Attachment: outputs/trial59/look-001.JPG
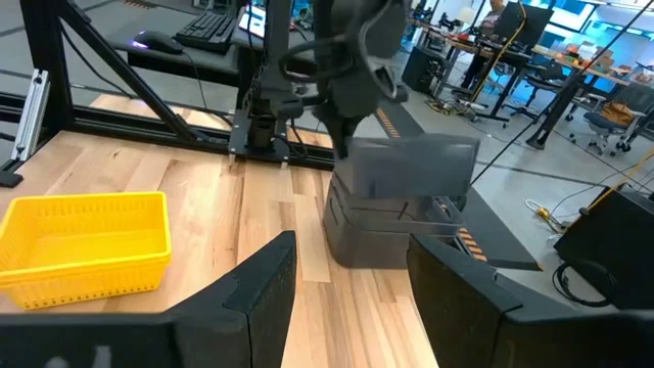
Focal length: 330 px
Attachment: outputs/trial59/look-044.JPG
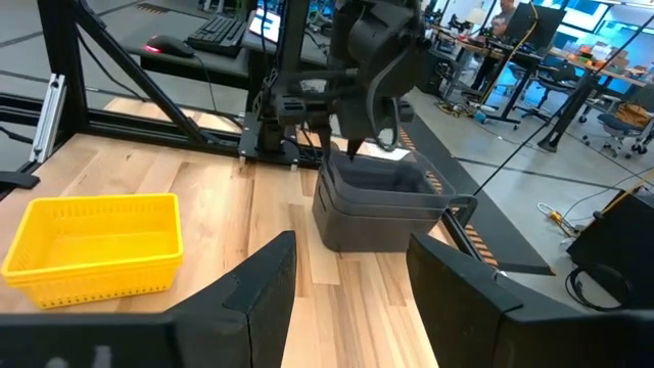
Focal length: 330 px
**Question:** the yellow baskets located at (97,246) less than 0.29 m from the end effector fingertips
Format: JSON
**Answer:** {"value": false}

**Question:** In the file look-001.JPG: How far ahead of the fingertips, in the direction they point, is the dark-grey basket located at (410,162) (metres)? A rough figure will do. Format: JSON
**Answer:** {"value_m": 0.33}

